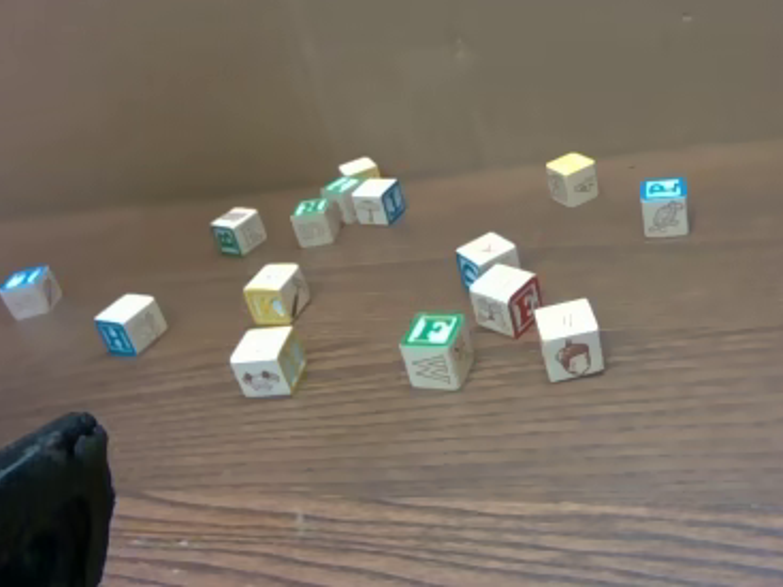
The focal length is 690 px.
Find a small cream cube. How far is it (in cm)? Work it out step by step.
Position in the image: (267, 359)
Opposite edges: (231, 361), (306, 361)
Span in the image = 306 - 231 = 75 px
Real span ~ 4.4 cm
Distance = focal length * real span / span in the image = 690 * 4.4 / 75 = 40.5 cm
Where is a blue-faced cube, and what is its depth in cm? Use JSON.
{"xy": [30, 291], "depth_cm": 56.3}
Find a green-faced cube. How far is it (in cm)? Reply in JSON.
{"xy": [314, 214], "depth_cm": 57.0}
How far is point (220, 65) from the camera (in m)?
0.674
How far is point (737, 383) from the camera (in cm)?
34.7
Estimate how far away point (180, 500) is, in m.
0.352
